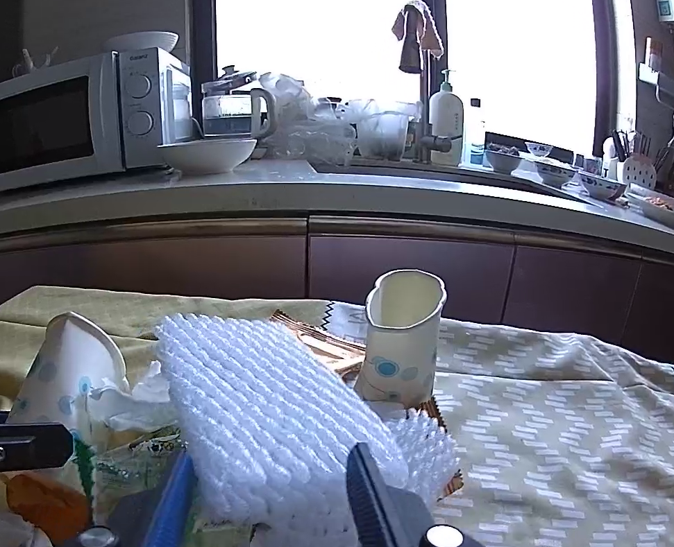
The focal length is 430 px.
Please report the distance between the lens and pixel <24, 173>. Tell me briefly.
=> Pixel <24, 173> has a depth from the camera of 0.685 m.
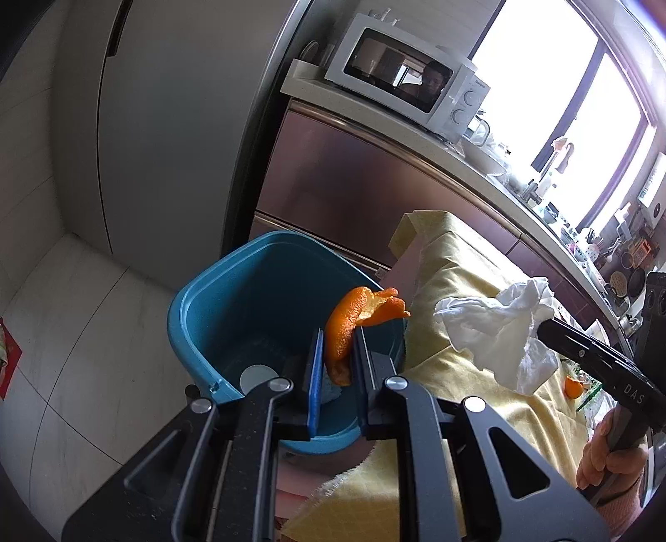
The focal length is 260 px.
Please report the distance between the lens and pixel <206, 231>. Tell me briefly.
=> Pixel <206, 231> has a depth from the camera of 0.613 m.
